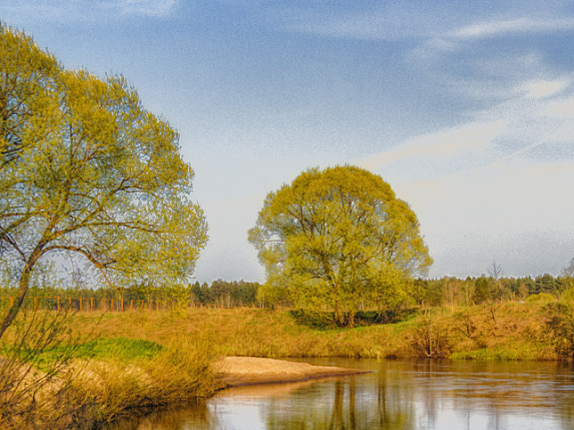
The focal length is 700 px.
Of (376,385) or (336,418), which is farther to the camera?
(376,385)

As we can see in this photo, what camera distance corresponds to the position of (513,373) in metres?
36.1

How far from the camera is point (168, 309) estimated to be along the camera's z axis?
6291 centimetres

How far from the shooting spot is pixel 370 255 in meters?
50.1

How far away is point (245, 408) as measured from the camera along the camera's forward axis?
78.6 ft

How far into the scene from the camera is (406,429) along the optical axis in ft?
62.3

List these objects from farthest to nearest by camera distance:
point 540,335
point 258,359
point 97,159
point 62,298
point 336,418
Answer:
point 540,335 → point 258,359 → point 97,159 → point 336,418 → point 62,298

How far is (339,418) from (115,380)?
6.78 meters

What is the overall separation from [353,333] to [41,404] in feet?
127

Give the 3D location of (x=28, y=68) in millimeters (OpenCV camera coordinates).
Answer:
(-9686, -5506, 27614)

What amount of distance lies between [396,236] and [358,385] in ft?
72.0

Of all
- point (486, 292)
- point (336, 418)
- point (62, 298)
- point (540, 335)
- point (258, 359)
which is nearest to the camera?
point (62, 298)

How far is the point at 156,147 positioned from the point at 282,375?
1317cm

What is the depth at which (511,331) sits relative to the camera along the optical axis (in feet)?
159

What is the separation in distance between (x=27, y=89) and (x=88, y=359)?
43.5 feet

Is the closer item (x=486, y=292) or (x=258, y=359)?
(x=258, y=359)

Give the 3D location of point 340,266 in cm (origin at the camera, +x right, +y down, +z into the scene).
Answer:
(391, 381, 5106)

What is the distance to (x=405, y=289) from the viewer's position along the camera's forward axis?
50308 mm

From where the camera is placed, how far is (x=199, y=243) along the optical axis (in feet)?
99.6

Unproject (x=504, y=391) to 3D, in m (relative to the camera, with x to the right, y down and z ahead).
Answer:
(8.84, 7.19, 27.66)

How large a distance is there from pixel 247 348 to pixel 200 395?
24.1m

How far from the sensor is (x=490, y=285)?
232 feet

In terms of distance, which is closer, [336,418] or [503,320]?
[336,418]
